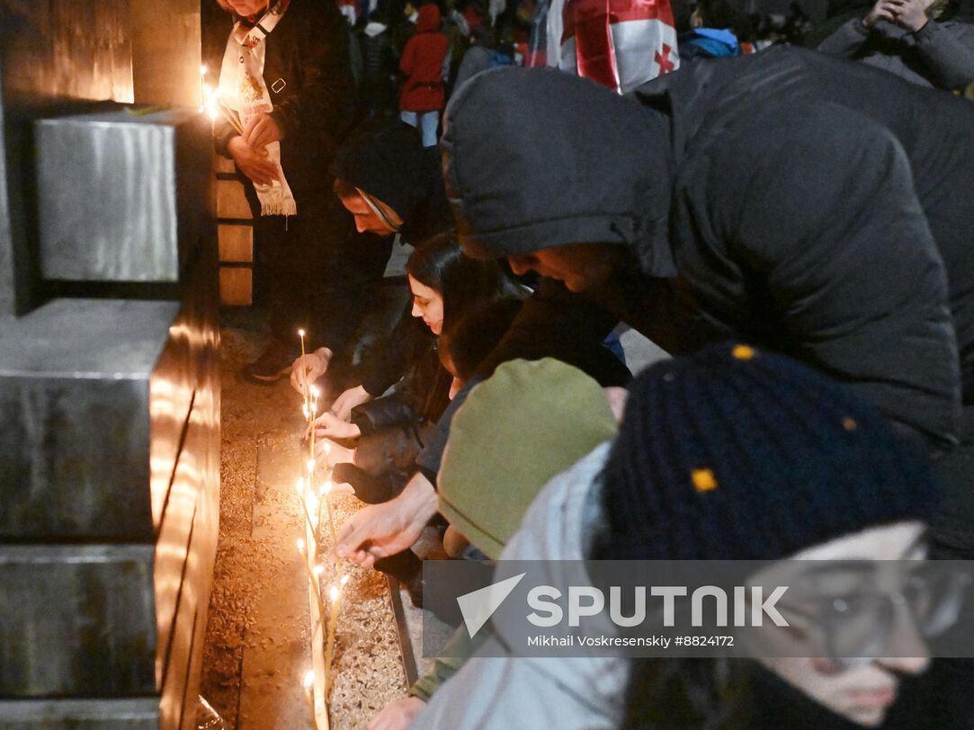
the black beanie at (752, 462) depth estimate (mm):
750
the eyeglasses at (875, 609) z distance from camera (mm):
782
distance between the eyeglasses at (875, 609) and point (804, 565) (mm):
76
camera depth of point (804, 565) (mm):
760
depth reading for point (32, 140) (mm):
979
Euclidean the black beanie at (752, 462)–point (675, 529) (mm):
73
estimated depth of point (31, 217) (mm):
989
